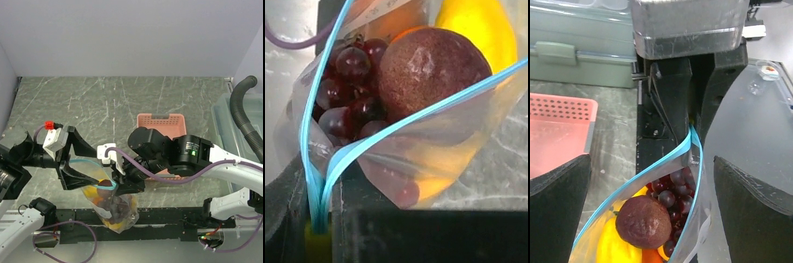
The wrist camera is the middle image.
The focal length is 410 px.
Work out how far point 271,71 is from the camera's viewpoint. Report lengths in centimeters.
~44.1cm.

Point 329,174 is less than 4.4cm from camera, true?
No.

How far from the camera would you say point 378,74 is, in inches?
~7.8in.

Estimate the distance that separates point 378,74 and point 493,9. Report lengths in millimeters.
~79mm.

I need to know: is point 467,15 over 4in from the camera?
Yes.

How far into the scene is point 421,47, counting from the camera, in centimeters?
~18.9cm.

